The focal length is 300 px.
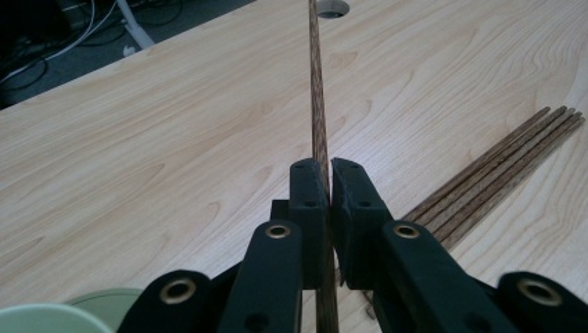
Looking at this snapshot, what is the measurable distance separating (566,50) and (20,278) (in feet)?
1.71

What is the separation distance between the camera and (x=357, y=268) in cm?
8.0

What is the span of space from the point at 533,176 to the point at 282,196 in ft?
0.63

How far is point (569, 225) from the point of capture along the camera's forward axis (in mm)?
205

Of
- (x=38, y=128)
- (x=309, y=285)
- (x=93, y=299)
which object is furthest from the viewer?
(x=38, y=128)

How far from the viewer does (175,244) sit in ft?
0.70

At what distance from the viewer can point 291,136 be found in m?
0.27

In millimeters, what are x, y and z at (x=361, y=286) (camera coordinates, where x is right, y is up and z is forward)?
(18, -32, 81)

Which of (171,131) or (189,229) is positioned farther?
(171,131)

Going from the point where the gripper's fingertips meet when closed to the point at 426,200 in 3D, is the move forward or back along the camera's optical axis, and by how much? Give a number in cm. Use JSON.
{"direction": "forward", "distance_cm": 10.6}

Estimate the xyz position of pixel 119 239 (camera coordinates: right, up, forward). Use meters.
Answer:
(-0.127, -0.053, 0.217)

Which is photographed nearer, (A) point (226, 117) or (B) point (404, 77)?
(A) point (226, 117)

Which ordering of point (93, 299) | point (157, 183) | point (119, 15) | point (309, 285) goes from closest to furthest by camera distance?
point (309, 285) → point (93, 299) → point (157, 183) → point (119, 15)

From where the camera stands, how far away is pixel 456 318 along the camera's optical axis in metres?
0.05

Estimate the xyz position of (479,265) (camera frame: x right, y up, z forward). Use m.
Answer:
(0.120, -0.064, 0.194)

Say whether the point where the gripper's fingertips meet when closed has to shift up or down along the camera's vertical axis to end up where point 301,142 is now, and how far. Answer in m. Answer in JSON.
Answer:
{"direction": "up", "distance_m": 0.029}

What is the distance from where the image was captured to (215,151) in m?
0.26

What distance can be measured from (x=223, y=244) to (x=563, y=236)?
23.1cm

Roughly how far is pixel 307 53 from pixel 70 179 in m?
0.26

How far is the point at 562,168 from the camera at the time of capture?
0.23 m

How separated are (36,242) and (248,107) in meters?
0.20

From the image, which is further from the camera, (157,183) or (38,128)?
(38,128)

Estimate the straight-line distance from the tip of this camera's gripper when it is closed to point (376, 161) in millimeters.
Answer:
143

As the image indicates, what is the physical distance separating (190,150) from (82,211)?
0.09 m

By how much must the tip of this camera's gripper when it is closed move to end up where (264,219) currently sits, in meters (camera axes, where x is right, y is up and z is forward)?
(-0.032, -0.031, 0.107)

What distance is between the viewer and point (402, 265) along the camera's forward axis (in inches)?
2.40

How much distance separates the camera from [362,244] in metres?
0.08
